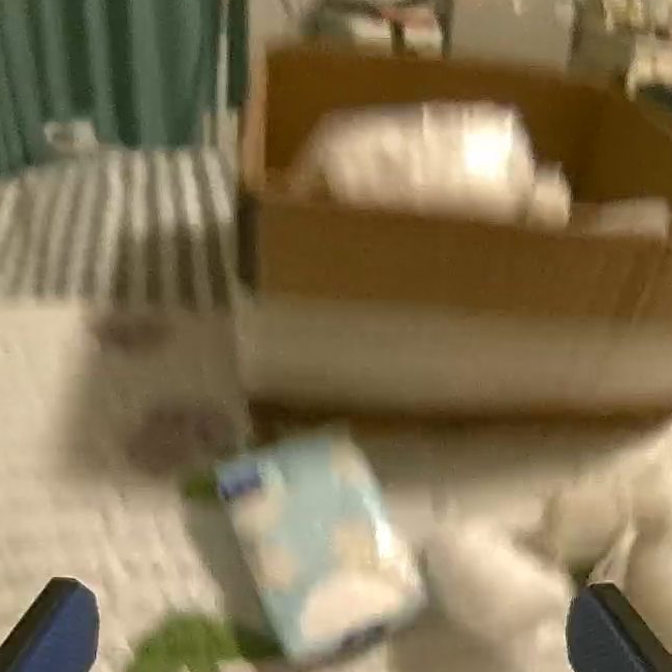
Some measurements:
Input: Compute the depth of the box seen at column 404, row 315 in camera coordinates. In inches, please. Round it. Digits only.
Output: 8
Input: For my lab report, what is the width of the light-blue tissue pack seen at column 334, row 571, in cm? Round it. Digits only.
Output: 5
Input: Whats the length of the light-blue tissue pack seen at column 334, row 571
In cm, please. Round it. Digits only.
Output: 8
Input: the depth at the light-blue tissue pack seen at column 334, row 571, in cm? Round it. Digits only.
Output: 21
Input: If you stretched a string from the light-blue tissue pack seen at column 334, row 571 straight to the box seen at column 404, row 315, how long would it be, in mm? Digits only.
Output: 89
